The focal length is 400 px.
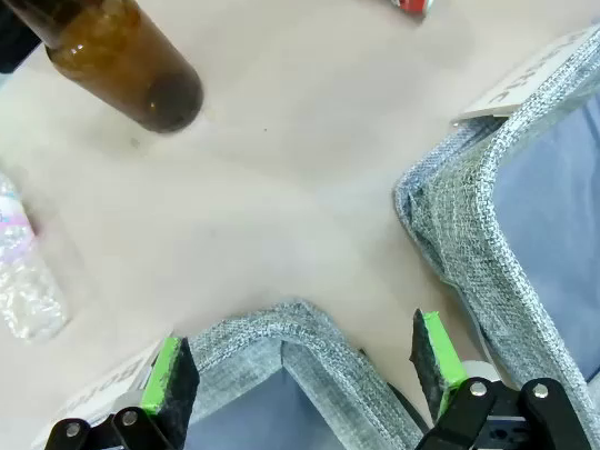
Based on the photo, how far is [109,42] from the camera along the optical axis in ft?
0.53

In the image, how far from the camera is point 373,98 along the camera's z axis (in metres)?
0.26

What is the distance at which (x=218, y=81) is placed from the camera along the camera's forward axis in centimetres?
26.9

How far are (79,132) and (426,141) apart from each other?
0.842 ft

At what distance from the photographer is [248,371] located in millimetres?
238

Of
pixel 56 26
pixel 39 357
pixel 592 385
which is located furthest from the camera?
pixel 39 357

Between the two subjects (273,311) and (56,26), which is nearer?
(56,26)

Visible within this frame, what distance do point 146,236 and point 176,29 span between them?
16.1cm

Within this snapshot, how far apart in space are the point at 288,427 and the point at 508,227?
18.7cm

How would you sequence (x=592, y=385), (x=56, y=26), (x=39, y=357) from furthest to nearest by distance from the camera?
(x=39, y=357), (x=592, y=385), (x=56, y=26)

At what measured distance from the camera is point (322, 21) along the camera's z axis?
264 mm

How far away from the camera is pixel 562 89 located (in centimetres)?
13.5

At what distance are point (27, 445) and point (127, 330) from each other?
17.2 centimetres

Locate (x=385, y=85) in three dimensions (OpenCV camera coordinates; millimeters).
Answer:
(57, -93, 255)

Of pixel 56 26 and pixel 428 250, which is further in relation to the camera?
pixel 428 250

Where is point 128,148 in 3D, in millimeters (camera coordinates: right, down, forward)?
(-124, -56, 272)

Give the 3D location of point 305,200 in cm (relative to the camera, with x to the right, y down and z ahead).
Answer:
(0.3, -1.5, 25.4)

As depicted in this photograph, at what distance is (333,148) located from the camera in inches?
10.04

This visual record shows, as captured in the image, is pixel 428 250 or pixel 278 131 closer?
pixel 428 250

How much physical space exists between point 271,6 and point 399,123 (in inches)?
5.13

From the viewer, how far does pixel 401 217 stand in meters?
0.24

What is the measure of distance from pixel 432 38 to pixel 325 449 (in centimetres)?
28.6

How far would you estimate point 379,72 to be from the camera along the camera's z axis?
0.839 ft
